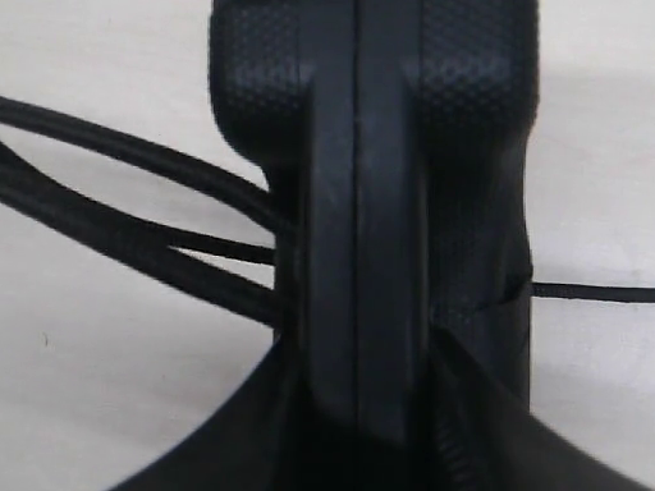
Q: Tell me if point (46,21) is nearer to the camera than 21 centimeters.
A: no
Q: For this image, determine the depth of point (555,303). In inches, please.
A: 11.8 inches
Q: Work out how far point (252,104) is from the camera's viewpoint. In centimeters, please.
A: 10.9 centimeters
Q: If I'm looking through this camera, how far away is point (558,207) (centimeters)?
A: 30.2 centimeters
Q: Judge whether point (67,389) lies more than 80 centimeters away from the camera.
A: no
